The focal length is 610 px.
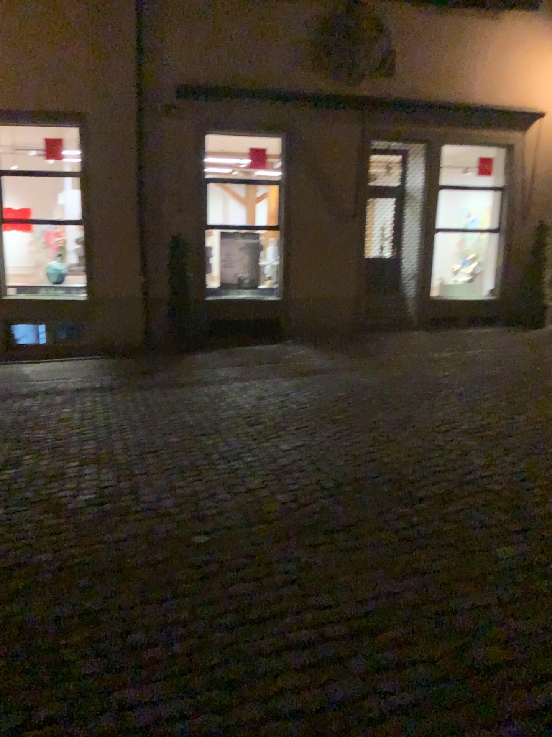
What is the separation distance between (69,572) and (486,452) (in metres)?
3.30

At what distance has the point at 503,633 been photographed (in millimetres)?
2535

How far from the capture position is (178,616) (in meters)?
2.77

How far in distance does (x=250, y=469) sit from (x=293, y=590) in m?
1.84

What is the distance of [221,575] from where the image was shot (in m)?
3.10

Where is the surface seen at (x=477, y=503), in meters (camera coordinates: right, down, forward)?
(1.30, 0.92, 3.91)

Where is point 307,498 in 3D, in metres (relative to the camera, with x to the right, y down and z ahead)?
(0.22, 0.93, 4.12)

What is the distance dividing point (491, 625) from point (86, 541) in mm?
2267

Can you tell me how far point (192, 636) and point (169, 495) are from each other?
171 cm

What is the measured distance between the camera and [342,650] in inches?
97.1

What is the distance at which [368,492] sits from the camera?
420cm

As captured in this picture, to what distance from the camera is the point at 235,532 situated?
3.61 m

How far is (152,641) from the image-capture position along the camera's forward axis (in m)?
2.58

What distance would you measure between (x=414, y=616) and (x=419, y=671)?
0.38 m

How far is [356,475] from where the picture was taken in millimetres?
4559

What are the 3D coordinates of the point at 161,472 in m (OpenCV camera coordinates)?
(-0.88, 0.86, 4.72)

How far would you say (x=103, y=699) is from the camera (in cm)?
223
